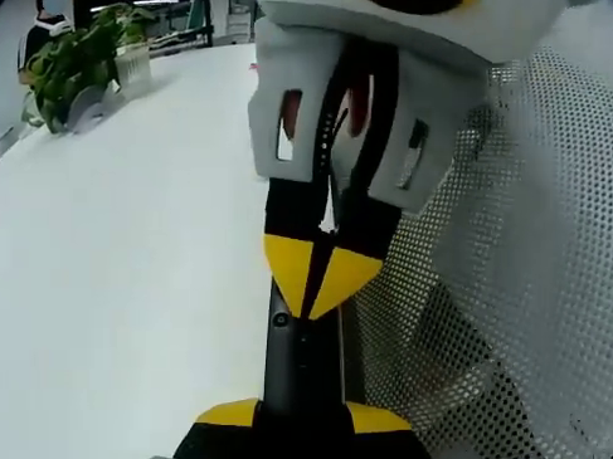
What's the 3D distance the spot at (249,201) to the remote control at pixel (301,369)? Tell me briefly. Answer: 5.8 inches or so.
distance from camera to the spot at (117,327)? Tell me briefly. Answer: Depth: 5.2 inches.
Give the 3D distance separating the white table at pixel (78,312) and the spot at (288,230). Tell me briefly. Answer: Around 6.7 inches.
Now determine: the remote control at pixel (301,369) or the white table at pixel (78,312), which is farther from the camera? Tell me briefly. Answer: It would be the white table.
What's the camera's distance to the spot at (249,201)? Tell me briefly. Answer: Around 8.6 inches.
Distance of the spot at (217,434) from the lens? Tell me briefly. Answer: Estimated at 2.4 inches.
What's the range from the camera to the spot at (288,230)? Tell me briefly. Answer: It's 4.1 inches away.
